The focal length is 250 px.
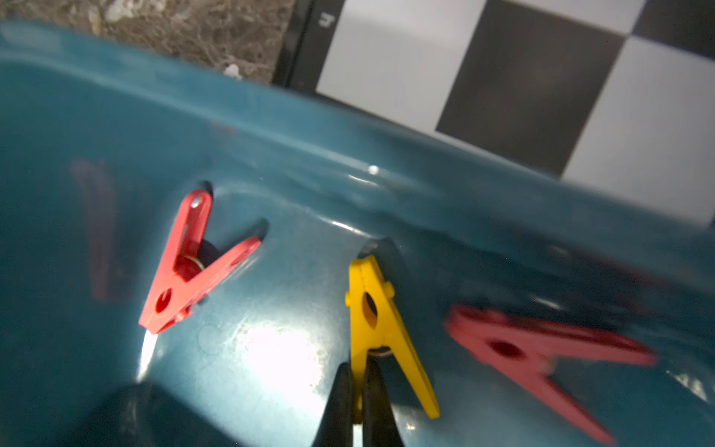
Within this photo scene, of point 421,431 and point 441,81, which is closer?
point 441,81

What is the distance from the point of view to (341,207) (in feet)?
0.297

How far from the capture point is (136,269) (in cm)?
10.3

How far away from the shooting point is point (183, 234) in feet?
0.317

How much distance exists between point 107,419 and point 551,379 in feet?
0.585

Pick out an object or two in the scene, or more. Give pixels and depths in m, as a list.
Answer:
- yellow clothespin [371, 320]: 0.086 m

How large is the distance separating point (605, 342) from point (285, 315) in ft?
0.351

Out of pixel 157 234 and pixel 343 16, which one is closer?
pixel 343 16

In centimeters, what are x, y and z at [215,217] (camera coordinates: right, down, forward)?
(-5.7, -0.5, 10.3)

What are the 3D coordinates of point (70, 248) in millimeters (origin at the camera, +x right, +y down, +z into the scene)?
(-92, 6, 81)

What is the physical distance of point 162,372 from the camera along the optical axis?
113mm

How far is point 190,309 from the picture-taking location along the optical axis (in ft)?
0.346

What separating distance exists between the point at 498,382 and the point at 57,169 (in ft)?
0.477

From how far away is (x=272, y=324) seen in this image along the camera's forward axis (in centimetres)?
10.3

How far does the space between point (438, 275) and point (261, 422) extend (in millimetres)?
94

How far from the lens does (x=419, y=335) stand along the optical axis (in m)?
0.092

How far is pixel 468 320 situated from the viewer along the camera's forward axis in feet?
0.259

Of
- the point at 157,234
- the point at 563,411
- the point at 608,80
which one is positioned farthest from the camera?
the point at 157,234
